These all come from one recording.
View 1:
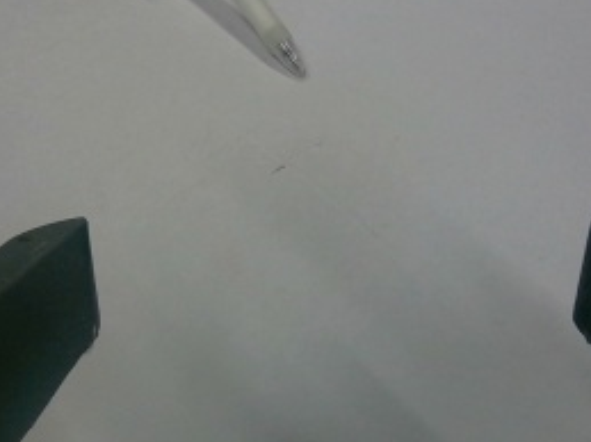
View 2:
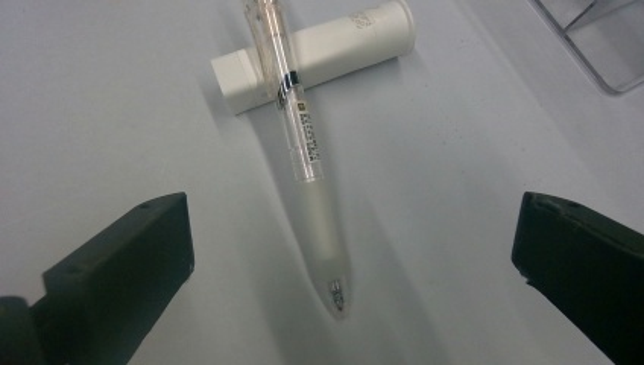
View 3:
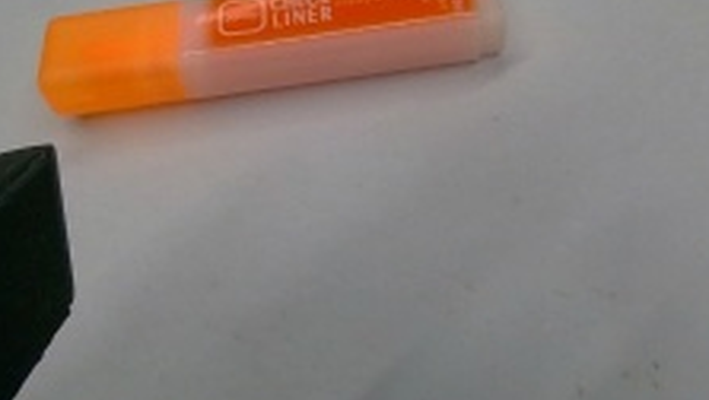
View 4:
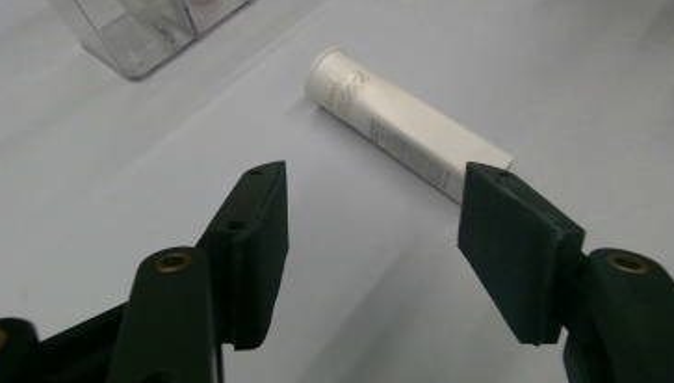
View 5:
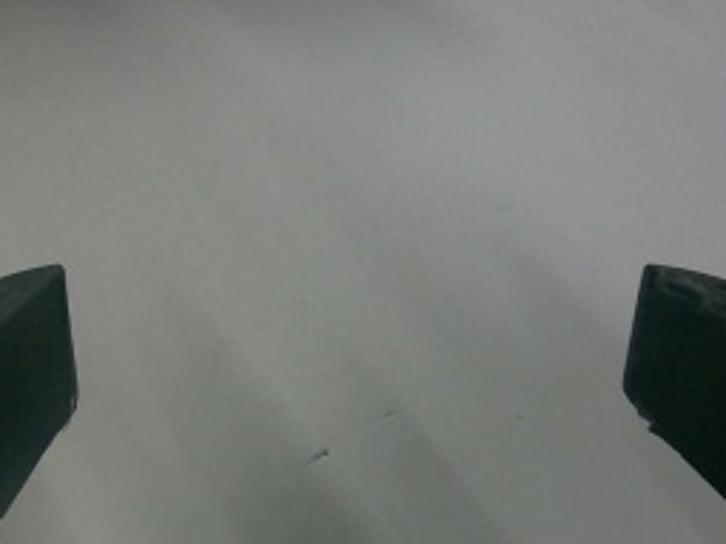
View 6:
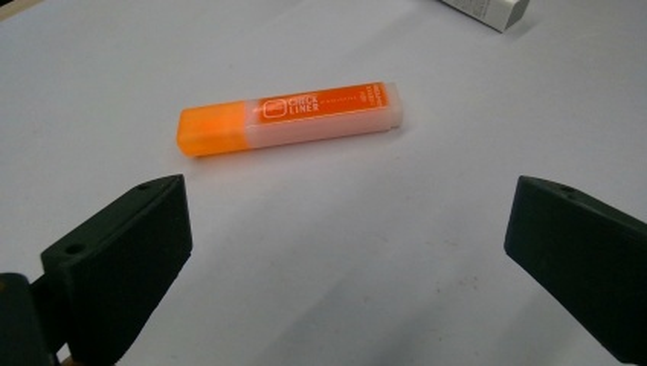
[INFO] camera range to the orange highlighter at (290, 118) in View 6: 169 mm.
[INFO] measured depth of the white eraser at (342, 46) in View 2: 142 mm.
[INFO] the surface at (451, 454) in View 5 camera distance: 144 mm.
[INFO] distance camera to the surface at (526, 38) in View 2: 175 mm.
